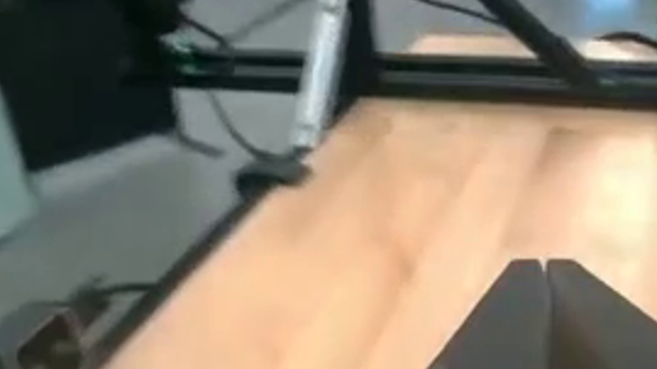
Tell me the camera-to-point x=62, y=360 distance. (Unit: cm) 46.5cm.
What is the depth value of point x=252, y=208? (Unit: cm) 62.8cm, roughly.
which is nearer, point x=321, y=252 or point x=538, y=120 I'd say point x=321, y=252.
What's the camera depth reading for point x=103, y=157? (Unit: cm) Depth: 268.6cm.
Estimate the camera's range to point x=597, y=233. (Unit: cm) Close to 52.3cm.
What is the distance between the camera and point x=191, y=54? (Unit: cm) It's roughly 89.0cm from the lens.
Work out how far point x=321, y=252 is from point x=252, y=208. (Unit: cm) My estimate is 9.0cm.
